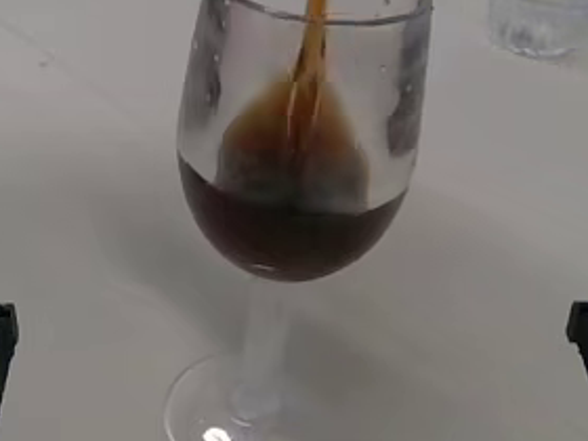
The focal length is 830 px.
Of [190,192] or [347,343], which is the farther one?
[347,343]

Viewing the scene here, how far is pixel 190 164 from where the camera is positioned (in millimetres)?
235

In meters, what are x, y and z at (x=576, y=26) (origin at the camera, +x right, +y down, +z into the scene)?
(0.198, -0.137, 0.612)

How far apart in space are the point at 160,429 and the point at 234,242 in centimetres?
11.4

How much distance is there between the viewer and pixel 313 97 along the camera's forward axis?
21.1 cm

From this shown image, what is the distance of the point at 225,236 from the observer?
23.8cm

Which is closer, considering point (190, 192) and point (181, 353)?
point (190, 192)

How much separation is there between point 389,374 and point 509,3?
348 millimetres

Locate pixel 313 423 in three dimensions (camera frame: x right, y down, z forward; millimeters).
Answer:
(7, 81, 329)

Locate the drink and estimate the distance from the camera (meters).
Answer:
[295,223], 0.227 meters

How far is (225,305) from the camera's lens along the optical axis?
372 mm

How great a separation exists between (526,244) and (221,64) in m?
0.28

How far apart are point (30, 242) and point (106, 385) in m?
0.10

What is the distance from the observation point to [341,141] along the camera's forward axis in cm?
21.9

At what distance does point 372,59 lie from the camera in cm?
21.0

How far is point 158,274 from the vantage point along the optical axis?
1.254 feet

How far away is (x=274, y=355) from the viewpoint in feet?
1.01
